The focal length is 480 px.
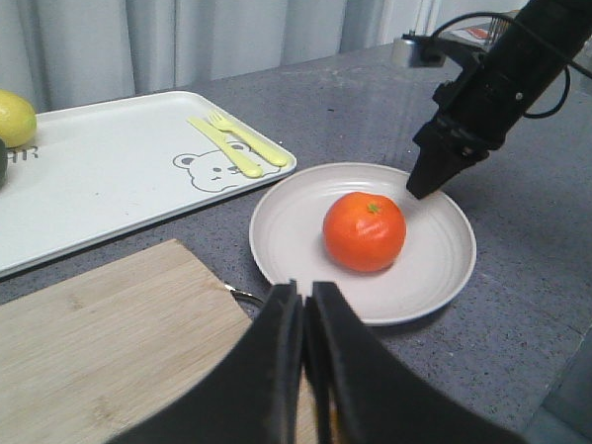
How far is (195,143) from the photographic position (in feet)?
1.99

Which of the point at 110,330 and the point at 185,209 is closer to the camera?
the point at 110,330

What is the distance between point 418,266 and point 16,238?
0.36 meters

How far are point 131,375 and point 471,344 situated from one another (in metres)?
0.25

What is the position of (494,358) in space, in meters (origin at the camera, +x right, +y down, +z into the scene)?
(0.153, 0.105, 0.378)

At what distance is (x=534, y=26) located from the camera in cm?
36.0

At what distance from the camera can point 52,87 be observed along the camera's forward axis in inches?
26.24

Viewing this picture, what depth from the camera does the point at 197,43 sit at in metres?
0.76

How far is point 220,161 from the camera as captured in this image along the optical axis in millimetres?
575

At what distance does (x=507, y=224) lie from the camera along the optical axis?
1.748 feet

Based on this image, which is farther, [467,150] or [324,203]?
[324,203]

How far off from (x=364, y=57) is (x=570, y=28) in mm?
678

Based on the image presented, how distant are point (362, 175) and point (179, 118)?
0.941 feet

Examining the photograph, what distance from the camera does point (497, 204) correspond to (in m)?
0.57

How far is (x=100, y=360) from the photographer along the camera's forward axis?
0.32m

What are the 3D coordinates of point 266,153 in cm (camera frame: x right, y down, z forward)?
(-3.6, -8.4, 59.0)

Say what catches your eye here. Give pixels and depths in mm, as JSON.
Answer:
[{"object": "plate", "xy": [431, 273], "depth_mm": 441}]
